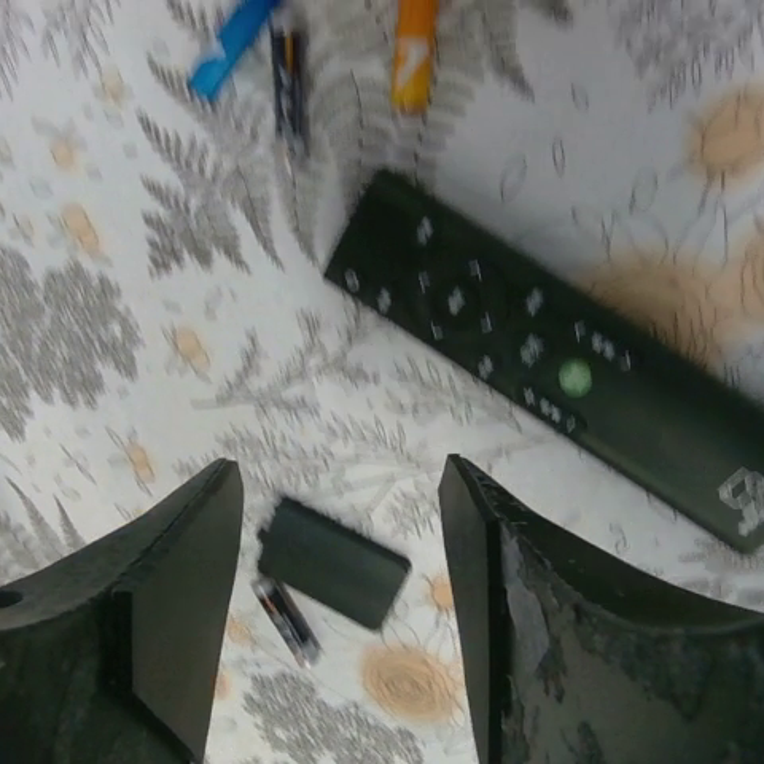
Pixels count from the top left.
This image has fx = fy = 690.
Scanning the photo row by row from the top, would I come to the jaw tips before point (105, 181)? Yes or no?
No
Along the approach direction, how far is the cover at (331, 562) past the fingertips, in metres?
0.036 metres
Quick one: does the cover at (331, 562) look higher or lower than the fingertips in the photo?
Lower
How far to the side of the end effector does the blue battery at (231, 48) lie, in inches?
Left by 1.3 inches
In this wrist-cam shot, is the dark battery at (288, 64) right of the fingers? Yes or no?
No
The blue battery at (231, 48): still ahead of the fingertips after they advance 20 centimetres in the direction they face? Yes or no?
No
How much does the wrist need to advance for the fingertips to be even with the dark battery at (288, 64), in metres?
0.115 metres
